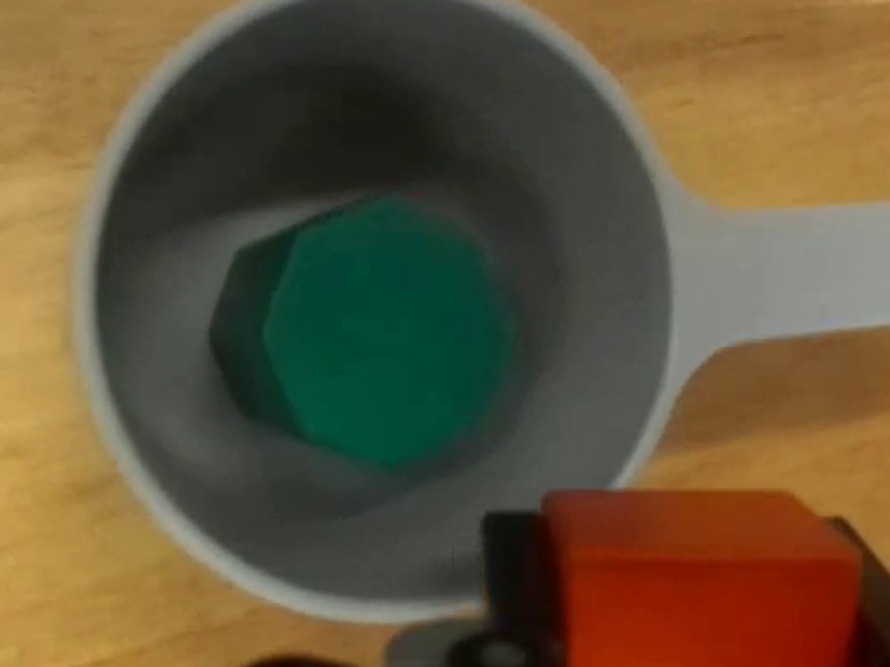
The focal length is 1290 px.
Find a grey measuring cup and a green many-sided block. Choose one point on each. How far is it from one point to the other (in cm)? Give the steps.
Grey measuring cup: pixel (375, 81), depth ≈ 20.0 cm
Green many-sided block: pixel (359, 333), depth ≈ 18.6 cm
Difference across the image ≈ 4.0 cm
Depth difference = 20.0 − 18.6 = 1.4 cm
Straight-line distance = √(difference across the image² + depth difference²) = √(4.0² + 1.4²) = 4.2 cm
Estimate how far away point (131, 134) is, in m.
0.156
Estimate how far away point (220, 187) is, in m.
0.214
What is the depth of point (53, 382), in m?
0.215
